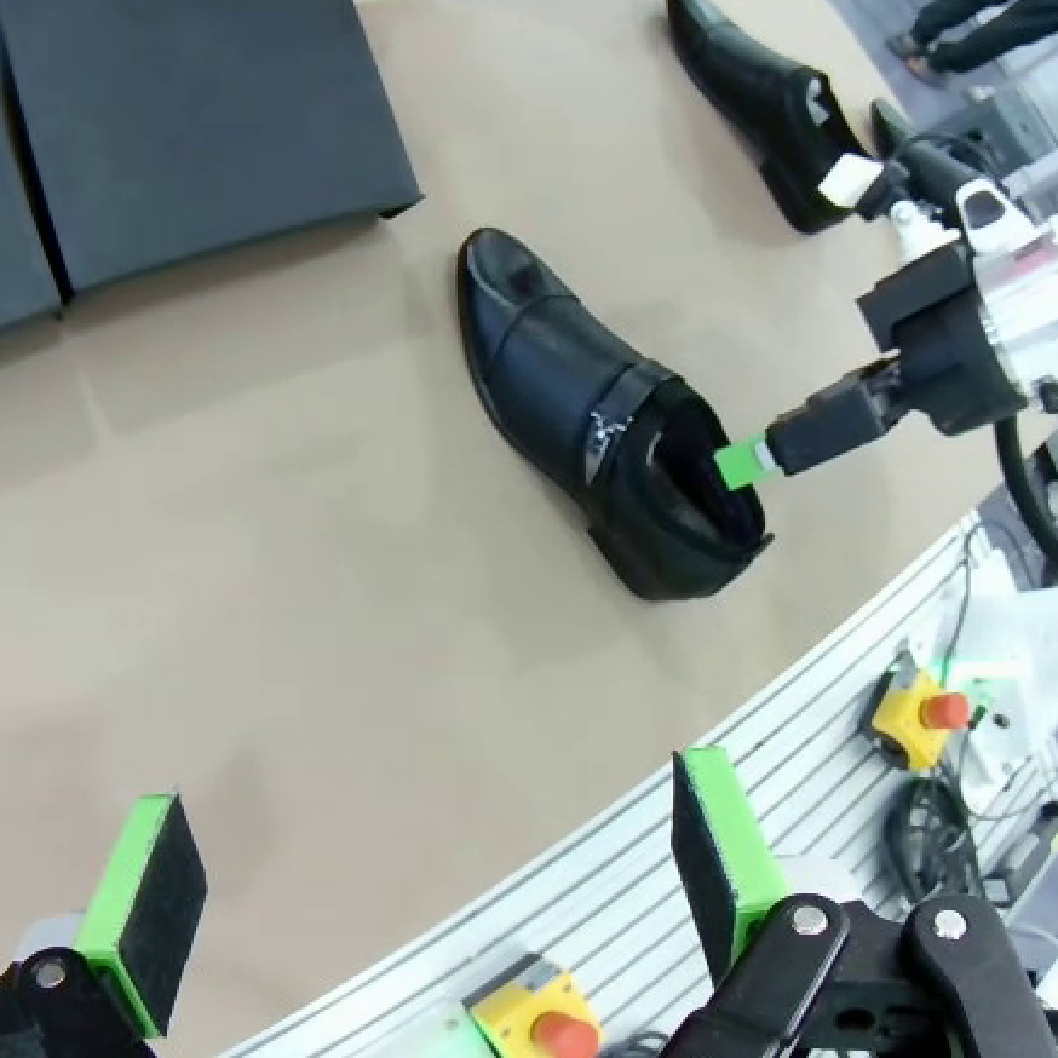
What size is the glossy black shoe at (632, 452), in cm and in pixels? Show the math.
Real size: about 26.6 cm
Endpoints: (463, 249), (735, 576)
Apparent size = sqrt((735 - 463)^2 + (576 - 249)^2) = 425 px
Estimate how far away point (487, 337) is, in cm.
53.6
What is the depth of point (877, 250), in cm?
75.0
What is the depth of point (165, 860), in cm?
12.1
